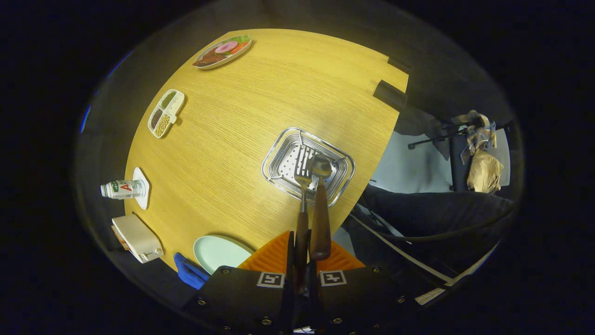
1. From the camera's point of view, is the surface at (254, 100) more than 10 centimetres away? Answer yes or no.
Yes
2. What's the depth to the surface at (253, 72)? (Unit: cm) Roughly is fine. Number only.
29
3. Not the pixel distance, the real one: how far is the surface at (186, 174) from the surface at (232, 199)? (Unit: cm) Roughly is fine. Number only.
15
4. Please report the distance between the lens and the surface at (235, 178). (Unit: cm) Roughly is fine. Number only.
28
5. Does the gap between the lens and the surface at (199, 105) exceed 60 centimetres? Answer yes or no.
No
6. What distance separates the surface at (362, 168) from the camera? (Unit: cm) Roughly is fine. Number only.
26
